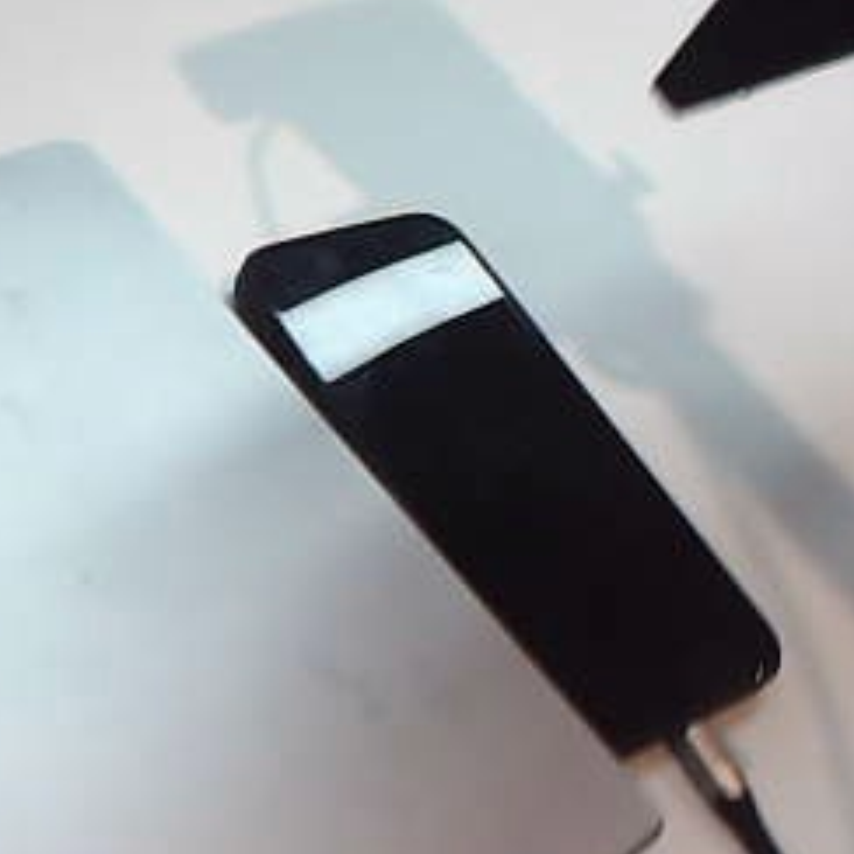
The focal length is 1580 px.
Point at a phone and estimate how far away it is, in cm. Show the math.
Location: (390, 316)
Edges: (316, 236), (719, 707)
Size in pixels = √((719 − 316)² + (707 − 236)²) = 620 px
Real size ≈ 16.1 cm
Distance from the camera = focal length × real size ÷ size in pixels = 1580 × 16.1 ÷ 620 = 41.0 cm
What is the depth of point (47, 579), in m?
0.335
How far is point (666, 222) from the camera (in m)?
0.524
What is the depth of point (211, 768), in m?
0.319
